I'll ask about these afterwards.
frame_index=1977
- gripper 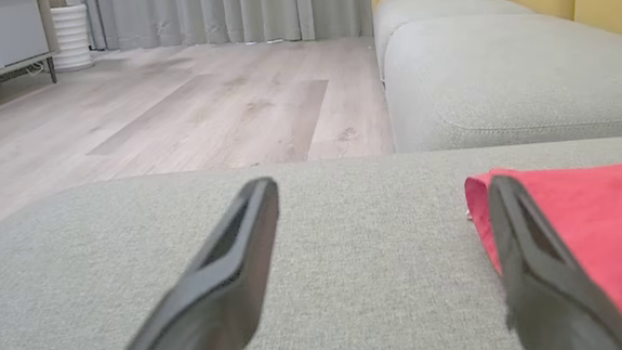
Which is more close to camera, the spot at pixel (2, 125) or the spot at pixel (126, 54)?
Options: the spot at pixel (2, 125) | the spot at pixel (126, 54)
the spot at pixel (2, 125)
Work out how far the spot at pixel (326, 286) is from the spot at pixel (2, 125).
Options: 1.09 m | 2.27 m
2.27 m
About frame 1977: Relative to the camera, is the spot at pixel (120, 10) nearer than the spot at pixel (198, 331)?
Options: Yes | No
No
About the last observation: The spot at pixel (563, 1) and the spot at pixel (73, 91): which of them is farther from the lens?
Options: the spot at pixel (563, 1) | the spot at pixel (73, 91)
the spot at pixel (73, 91)
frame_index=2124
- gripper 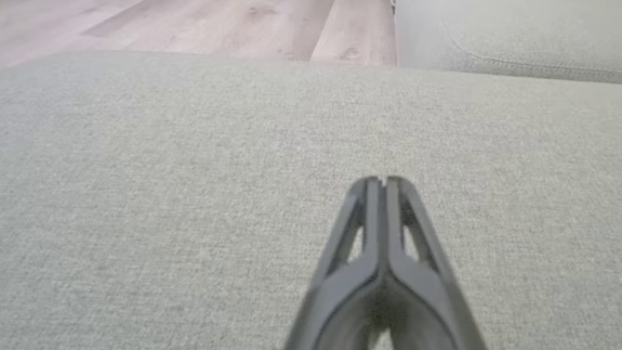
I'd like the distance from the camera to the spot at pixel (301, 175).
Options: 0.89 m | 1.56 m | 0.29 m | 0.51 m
0.29 m
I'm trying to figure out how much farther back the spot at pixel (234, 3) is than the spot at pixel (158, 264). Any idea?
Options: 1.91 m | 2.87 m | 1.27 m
1.91 m
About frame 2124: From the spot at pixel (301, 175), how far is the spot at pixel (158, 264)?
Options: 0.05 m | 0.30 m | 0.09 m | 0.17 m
0.09 m
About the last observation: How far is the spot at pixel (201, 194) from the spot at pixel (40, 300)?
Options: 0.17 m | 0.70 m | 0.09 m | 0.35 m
0.09 m
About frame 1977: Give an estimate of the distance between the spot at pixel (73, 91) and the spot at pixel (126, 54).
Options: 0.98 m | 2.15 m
0.98 m
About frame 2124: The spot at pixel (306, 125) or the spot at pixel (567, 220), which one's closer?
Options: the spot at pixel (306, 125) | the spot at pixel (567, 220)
the spot at pixel (567, 220)
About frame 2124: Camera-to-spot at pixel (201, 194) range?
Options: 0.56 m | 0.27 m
0.27 m
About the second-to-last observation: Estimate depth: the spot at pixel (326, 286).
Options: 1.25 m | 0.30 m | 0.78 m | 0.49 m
0.30 m
